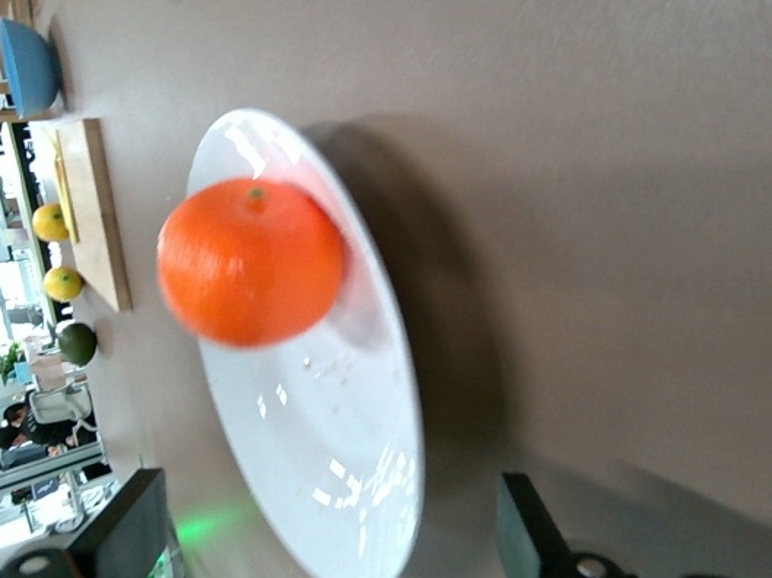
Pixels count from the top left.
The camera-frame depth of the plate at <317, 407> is 283 mm.
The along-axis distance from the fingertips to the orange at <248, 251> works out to 48 mm.
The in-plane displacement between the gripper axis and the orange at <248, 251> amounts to 34 mm left and 65 mm up.
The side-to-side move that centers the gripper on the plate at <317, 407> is 17 mm left.
